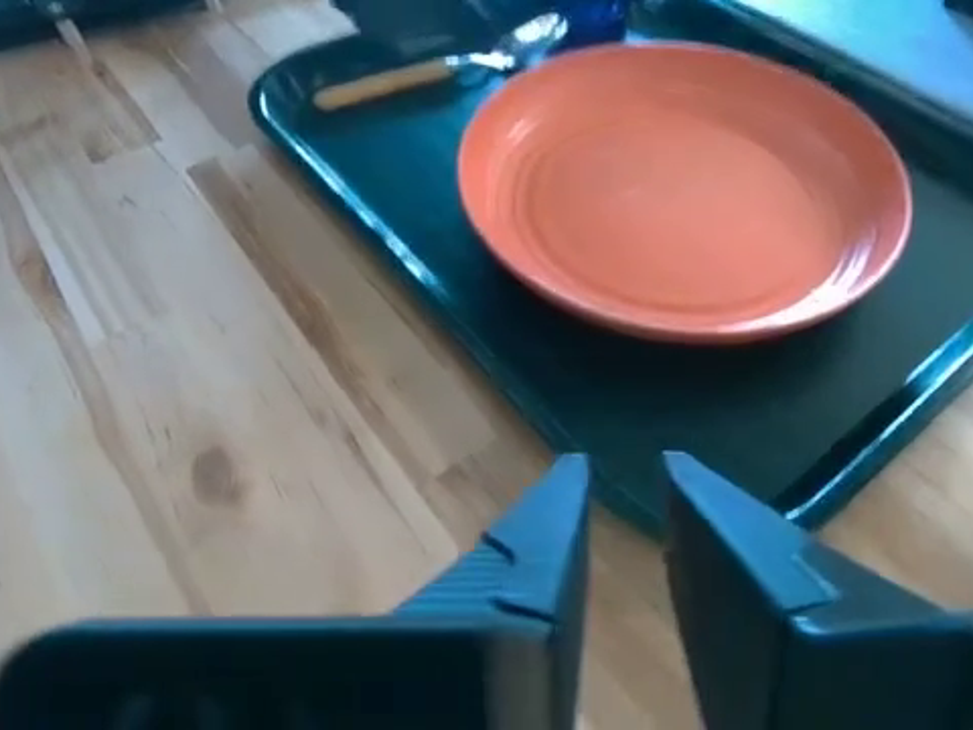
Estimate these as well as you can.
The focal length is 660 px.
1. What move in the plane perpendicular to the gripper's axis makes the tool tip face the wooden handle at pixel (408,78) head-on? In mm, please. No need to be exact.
126 millimetres to the left and 85 millimetres up
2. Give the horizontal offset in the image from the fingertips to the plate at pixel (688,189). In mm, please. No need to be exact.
62 millimetres to the right
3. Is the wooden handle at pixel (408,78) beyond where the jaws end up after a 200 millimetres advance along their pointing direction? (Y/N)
Y
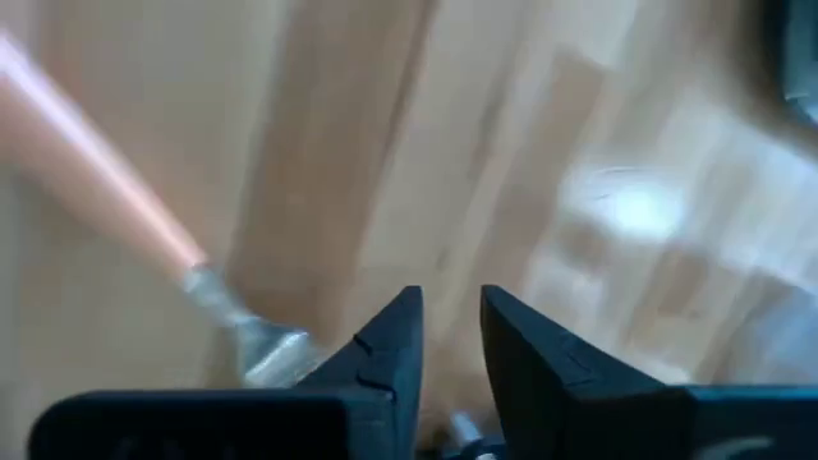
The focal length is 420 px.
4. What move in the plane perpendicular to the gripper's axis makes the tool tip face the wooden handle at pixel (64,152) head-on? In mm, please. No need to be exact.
102 millimetres to the left and 37 millimetres up
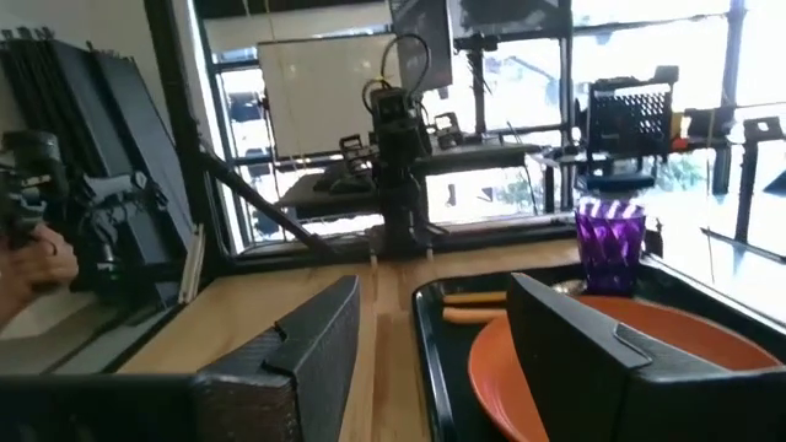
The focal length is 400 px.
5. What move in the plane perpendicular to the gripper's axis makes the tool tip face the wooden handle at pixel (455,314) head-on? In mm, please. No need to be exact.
58 millimetres to the right and 235 millimetres down
